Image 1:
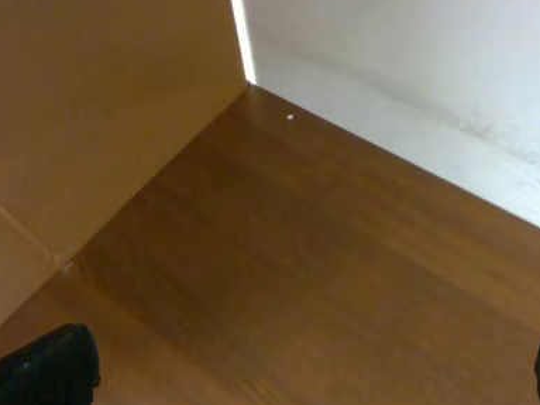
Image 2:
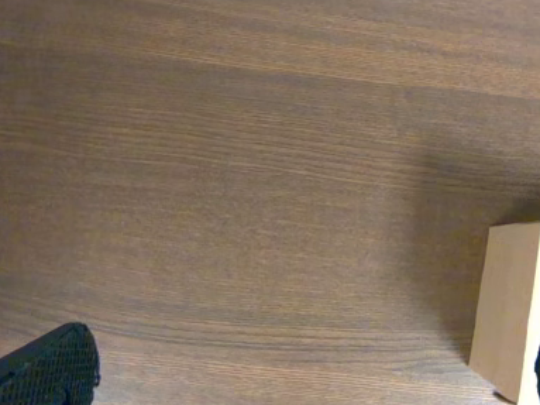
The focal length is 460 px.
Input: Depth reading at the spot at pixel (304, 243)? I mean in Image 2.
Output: 436 millimetres
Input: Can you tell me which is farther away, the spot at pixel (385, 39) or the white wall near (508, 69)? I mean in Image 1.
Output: the spot at pixel (385, 39)
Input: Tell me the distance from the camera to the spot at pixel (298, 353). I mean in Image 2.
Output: 426 millimetres
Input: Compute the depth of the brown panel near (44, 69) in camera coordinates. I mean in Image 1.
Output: 527 millimetres
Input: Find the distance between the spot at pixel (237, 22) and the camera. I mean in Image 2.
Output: 465 millimetres
